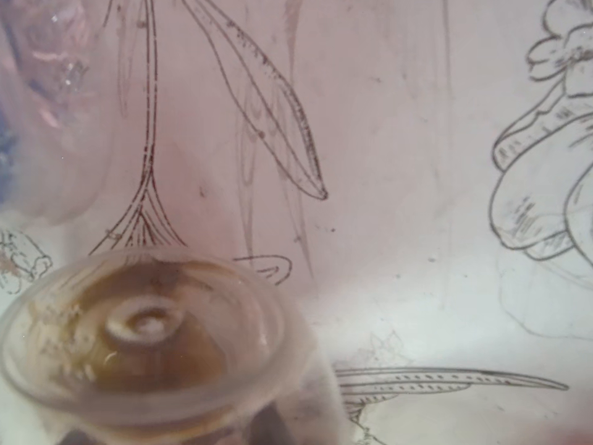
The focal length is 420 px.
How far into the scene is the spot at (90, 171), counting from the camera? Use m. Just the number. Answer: 0.099
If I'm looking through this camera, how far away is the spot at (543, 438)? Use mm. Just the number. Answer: 154
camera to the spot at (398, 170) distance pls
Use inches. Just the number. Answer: 4.8
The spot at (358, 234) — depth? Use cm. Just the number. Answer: 12.3
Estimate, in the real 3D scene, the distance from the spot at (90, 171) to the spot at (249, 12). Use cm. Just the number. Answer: 5.5
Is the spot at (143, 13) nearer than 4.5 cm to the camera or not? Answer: no
